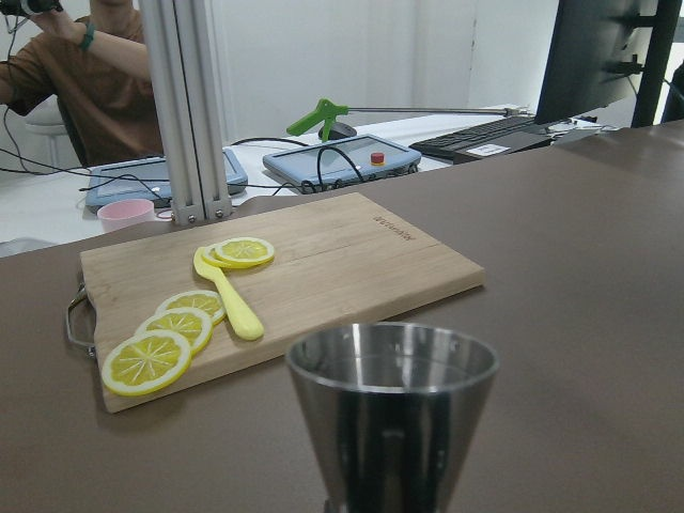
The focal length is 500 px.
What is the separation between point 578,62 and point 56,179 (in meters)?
1.092

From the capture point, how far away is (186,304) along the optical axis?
0.408 meters

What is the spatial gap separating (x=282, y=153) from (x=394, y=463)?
1.045 meters

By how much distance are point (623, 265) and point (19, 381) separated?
0.540m

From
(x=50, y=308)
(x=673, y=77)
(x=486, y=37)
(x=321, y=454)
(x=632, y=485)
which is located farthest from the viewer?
(x=486, y=37)

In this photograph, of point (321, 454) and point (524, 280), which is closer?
point (321, 454)

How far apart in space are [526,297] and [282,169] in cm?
68.7

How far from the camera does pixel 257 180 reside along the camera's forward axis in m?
1.047

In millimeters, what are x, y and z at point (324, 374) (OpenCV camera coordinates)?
(-5, 34, 145)

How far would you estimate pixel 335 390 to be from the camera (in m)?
0.121

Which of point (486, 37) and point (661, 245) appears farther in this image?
point (486, 37)

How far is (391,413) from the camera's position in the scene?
12.0 centimetres

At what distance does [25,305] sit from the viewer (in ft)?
1.484

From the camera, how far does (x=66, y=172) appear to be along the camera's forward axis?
113.5cm

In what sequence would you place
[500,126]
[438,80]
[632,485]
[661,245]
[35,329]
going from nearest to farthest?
[632,485], [35,329], [661,245], [500,126], [438,80]

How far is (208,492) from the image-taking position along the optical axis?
0.914 feet

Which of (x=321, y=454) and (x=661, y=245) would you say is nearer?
(x=321, y=454)

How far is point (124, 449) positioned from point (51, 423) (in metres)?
0.060

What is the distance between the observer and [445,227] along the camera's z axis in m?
0.587

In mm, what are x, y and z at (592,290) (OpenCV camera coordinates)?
(229, 28, 456)

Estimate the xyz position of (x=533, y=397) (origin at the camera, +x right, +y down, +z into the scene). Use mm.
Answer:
(130, 94, 338)

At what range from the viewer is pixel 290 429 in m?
0.318

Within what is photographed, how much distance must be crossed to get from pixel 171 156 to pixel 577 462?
485 mm
